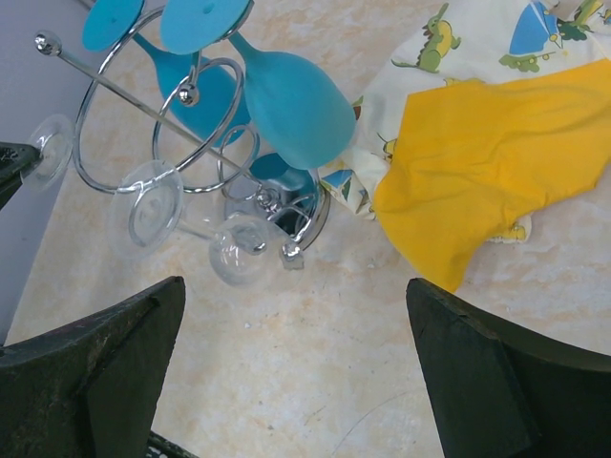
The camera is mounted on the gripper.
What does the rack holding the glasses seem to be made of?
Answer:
Shiny metal
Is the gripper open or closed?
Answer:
Open
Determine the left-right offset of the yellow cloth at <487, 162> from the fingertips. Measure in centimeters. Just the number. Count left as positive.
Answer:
-17.7
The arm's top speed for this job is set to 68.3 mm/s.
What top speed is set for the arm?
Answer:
The arm's top speed is set to 68.3 mm/s.
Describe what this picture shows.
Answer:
A gripper is over a pale, marbled surface with a rack holding blue and clear stemmed glasses, next to a yellow cloth lying on a white cloth printed with dinosaurs.
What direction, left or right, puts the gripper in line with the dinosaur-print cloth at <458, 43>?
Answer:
right
